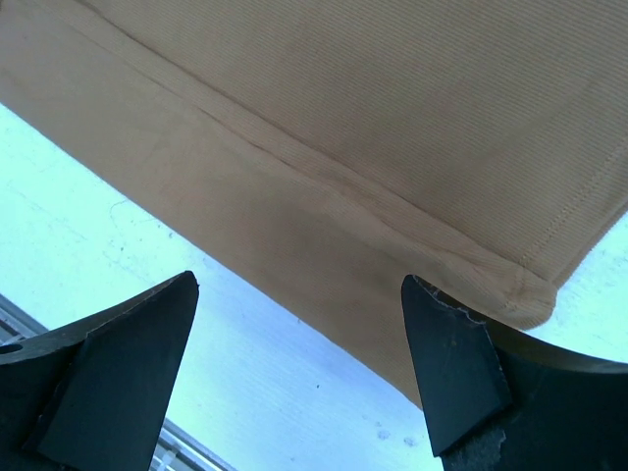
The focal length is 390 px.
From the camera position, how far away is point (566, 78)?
159mm

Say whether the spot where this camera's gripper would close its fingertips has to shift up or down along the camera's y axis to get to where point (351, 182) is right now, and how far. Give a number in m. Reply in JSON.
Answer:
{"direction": "up", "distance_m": 0.047}

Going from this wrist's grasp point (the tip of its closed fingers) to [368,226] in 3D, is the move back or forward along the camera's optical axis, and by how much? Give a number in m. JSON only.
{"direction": "forward", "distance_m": 0.050}

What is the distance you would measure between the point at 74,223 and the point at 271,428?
0.194 m

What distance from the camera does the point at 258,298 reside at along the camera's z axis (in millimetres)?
233

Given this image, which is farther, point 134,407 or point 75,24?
point 75,24

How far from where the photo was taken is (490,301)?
0.190 metres

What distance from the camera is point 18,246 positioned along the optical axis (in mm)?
284

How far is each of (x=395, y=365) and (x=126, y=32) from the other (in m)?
0.239

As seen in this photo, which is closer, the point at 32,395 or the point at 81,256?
the point at 32,395

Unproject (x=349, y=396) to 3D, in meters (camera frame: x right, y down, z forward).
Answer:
(0.021, 0.094, 0.231)

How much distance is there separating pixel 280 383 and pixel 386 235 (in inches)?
4.70

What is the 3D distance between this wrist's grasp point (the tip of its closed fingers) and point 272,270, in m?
0.074

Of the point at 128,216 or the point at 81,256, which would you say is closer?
the point at 128,216

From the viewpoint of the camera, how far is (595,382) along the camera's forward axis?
0.048 meters

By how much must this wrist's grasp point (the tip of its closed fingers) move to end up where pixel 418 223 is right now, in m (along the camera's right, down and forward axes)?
(0.058, -0.026, 0.042)

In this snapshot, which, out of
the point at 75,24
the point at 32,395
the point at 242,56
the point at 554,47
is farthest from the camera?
the point at 75,24

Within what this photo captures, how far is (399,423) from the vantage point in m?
0.225

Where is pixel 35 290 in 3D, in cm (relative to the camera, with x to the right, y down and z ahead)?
(-21.3, 3.8, 29.1)

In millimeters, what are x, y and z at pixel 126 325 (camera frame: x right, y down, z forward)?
(-47, 21, 95)

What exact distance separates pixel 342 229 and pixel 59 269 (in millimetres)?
216

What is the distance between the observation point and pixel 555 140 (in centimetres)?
16.6

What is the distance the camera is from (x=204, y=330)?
9.88 inches

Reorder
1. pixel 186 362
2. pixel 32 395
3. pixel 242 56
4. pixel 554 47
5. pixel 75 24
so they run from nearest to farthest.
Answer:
pixel 32 395
pixel 554 47
pixel 242 56
pixel 75 24
pixel 186 362

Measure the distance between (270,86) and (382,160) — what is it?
6.9 centimetres

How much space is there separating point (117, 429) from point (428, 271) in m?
0.152

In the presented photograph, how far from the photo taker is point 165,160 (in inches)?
8.77
